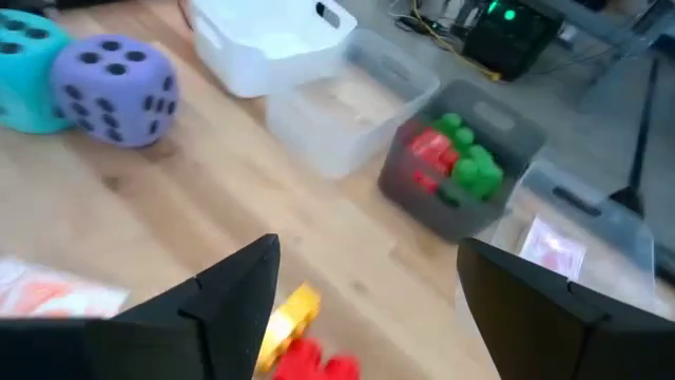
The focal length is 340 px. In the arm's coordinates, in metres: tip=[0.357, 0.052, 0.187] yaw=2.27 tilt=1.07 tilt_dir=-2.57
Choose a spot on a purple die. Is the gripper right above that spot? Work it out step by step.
Purple die: at (113, 75)
Spot straight below the gripper: (299, 370)
Offset right in the picture ≈ -0.187 m
Offset up in the picture ≈ 0.211 m
Picture right, in the arm's axes = (cos(yaw), sin(yaw)) = (cos(2.27), sin(2.27)) = (-0.644, 0.765)
Picture up, in the arm's axes = (-sin(yaw), cos(yaw)) = (-0.765, -0.644)
Move = offset right · picture right + offset up · picture up = -0.187 · (-0.644, 0.765) + 0.211 · (-0.765, -0.644) = (-0.041, -0.279) m
New position = tip + move = (0.357, 0.052) + (-0.041, -0.279) = (0.316, -0.227) m
Distance to move = √((-0.041)² + (-0.279)²) = 0.282 m
Lined up (within 0.02 m)? 0.282 ≥ 0.02, so no
